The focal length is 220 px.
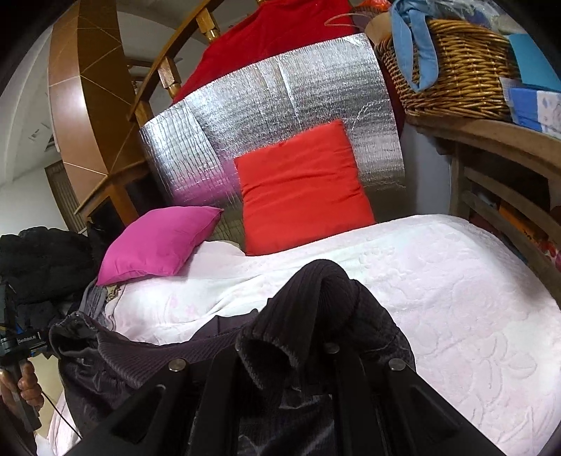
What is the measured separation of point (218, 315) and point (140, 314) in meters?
0.269

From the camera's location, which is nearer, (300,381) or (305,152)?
(300,381)

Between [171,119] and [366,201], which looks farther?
[171,119]

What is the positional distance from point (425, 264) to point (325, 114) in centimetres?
52.8

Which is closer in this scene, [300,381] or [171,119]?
[300,381]

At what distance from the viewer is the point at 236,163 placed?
69.8 centimetres

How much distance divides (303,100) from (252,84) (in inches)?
7.00

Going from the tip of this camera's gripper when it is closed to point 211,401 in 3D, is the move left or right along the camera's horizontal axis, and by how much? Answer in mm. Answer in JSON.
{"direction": "left", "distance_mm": 24}

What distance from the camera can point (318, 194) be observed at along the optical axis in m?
0.537

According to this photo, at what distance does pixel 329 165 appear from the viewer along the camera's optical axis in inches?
21.19

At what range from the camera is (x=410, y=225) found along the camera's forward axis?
1.378ft

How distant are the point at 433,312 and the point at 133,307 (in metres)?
0.672

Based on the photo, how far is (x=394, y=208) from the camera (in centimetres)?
73.7

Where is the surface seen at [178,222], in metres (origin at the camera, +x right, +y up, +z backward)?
(-0.297, 0.068, -0.552)

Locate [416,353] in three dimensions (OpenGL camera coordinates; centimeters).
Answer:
(16.6, -13.4, -20.8)

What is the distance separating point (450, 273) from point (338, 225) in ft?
0.944

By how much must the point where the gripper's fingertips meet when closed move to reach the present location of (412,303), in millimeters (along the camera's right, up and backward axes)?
(187, -47, -138)

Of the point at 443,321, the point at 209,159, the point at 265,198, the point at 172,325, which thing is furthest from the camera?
the point at 209,159

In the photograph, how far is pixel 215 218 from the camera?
26.66 inches

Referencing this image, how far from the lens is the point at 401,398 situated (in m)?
0.050

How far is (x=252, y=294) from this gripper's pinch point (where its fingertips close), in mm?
294

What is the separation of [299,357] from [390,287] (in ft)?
0.955

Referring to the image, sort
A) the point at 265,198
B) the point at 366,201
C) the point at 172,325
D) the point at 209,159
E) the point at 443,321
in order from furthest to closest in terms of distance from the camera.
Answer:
the point at 209,159 → the point at 265,198 → the point at 366,201 → the point at 172,325 → the point at 443,321

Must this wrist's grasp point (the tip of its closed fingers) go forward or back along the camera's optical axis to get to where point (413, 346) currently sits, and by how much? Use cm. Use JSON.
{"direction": "forward", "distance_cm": 8.9}

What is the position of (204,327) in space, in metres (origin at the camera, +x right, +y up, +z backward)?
(-0.145, -0.146, -0.353)

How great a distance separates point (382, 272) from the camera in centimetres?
34.3

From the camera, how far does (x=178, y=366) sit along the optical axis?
0.069 metres
